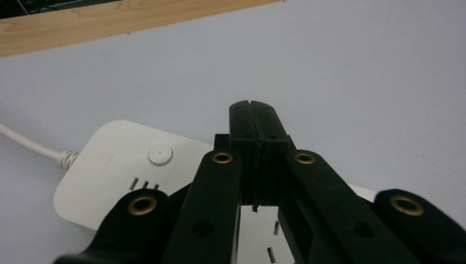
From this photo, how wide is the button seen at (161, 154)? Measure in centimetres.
1.5

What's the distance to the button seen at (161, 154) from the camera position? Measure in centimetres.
14.7

